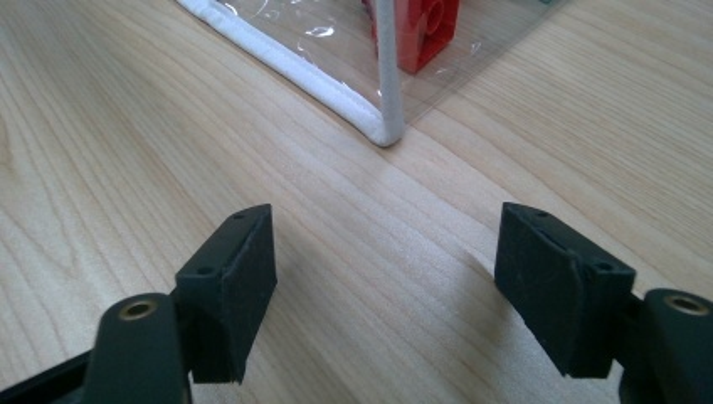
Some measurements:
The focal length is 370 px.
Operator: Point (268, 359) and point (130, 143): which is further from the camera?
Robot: Point (130, 143).
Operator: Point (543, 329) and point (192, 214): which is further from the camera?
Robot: Point (192, 214).
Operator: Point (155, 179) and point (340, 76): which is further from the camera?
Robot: Point (340, 76).
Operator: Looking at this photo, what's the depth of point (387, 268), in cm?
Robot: Approximately 10.8 cm.
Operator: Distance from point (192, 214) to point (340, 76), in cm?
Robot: Approximately 7.9 cm.
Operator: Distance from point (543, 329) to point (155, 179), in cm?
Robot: Approximately 12.0 cm.
